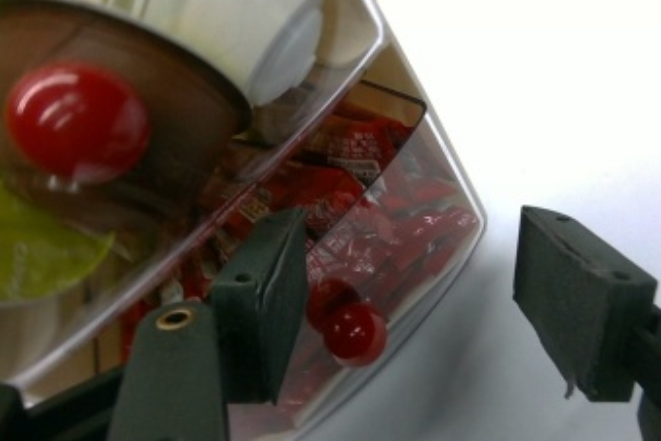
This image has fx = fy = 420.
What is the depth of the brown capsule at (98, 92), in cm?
7.8
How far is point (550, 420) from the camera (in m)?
0.131
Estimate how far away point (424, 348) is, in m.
0.166
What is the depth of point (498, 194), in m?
0.193
